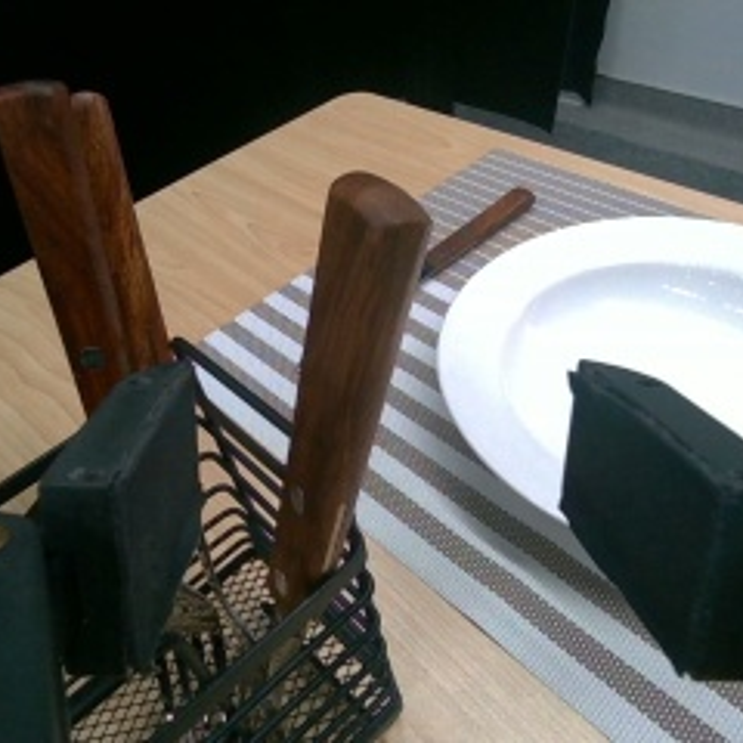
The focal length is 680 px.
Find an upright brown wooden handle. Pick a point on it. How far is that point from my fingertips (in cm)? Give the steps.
Where the fingertips would meet: at (377, 410), depth: about 11.2 cm
Upright brown wooden handle: at (345, 373), depth: about 10.3 cm
Ahead = object depth - fingertip depth = 10.3 - 11.2 = -0.9 cm
Right of the fingertips: about -0.6 cm
Down from the fingertips: about -0.6 cm
Straight-line distance = sqrt(ahead^2 + right^2 + down^2) = sqrt((-0.9)^2 + (-0.6)^2 + (-0.6)^2) = 1.2 cm
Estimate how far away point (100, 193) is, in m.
0.16
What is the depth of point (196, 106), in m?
1.27
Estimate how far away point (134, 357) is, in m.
0.17
